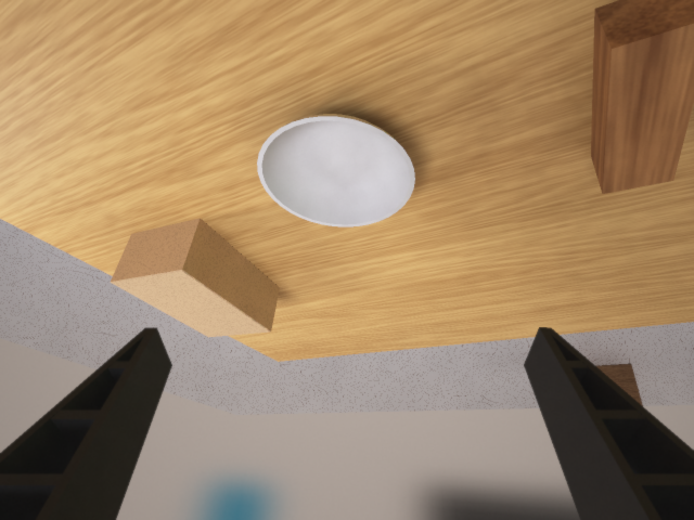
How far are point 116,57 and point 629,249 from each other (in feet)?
1.285

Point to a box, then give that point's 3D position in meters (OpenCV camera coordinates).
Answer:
(197,280), at (-0.124, 0.017, 0.343)

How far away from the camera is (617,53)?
0.172 m

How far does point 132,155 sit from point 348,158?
0.516 ft

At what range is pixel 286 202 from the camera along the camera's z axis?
293 millimetres

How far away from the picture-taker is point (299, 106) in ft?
0.814

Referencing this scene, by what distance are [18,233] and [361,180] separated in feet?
8.163

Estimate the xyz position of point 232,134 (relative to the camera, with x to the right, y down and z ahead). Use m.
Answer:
(-0.075, -0.083, 0.272)

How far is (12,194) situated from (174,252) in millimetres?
150

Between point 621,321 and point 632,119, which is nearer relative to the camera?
point 632,119

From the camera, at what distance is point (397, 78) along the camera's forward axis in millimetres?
226

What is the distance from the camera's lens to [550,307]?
1.438ft

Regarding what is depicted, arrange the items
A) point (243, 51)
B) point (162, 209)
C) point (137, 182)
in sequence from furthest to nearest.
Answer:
1. point (162, 209)
2. point (137, 182)
3. point (243, 51)

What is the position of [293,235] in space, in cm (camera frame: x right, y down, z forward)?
(-4.8, -2.2, 36.7)

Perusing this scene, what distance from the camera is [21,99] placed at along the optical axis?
0.862 feet

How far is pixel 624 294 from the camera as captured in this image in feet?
1.317

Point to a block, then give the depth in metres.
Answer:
(641, 90), 0.186 metres

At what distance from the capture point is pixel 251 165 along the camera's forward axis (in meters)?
0.295

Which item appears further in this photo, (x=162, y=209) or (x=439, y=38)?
(x=162, y=209)

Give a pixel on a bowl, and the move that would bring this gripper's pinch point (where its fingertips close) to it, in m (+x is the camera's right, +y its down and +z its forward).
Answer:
(336, 170), offset (-0.007, -0.084, 0.182)
